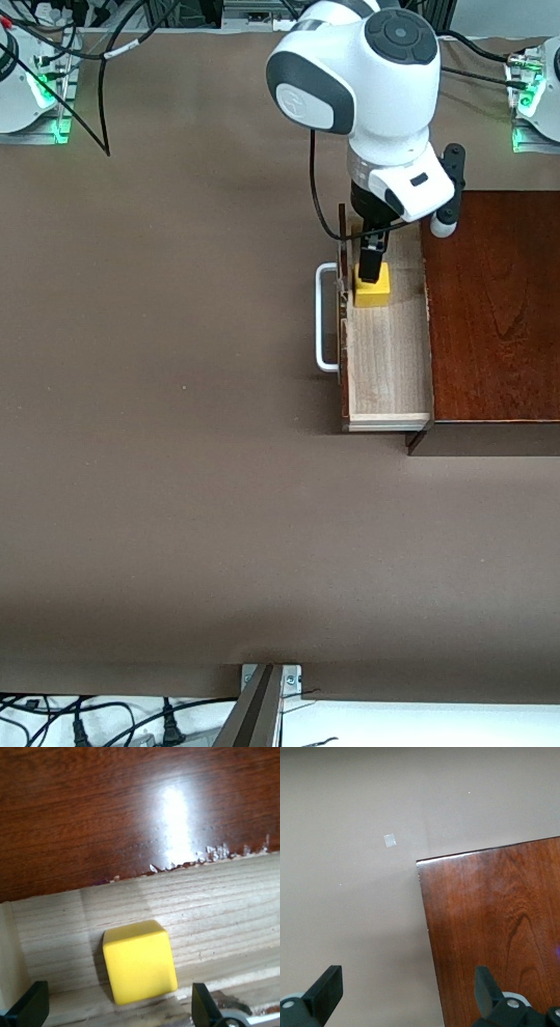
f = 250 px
- L/R offset to the wooden box @ (x=93, y=816): left: 0.5 inches
- EE-frame vertical error the wooden box @ (x=93, y=816): up: 4.2 inches
- distance camera to the wooden box @ (x=93, y=816): 5.1 inches
